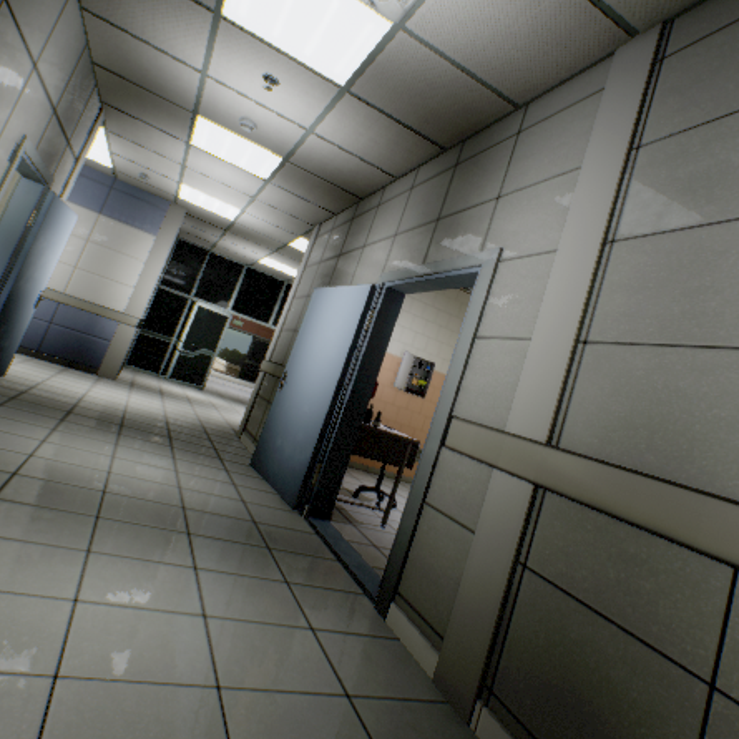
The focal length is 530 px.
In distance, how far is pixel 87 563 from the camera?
8.54 feet

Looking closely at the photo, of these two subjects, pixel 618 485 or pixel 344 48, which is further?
pixel 344 48

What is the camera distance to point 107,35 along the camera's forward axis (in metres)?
4.49

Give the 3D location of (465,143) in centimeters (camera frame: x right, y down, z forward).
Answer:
(79, -184, 410)

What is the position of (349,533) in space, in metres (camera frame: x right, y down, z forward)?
(-0.14, 1.32, 4.53)

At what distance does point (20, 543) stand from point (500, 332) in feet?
8.14

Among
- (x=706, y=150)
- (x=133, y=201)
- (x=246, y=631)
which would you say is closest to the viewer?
(x=706, y=150)

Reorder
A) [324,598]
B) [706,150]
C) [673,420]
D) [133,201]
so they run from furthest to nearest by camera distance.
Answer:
[133,201]
[324,598]
[706,150]
[673,420]

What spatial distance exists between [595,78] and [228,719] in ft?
11.1

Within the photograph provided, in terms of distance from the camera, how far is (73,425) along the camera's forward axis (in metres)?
5.24

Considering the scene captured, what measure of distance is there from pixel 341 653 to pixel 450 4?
3332mm

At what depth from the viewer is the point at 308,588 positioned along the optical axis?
3.11m

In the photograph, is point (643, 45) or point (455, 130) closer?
point (643, 45)

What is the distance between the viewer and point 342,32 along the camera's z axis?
131 inches

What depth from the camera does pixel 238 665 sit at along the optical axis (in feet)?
7.10

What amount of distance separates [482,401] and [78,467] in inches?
115

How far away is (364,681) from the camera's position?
232 cm

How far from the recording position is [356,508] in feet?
18.3

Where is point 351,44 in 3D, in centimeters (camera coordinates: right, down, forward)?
(-12, -220, 341)

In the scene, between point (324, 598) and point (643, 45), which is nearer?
point (643, 45)

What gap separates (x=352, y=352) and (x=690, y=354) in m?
3.17

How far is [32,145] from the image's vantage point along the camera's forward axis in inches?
177

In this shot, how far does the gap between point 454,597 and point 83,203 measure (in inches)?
367
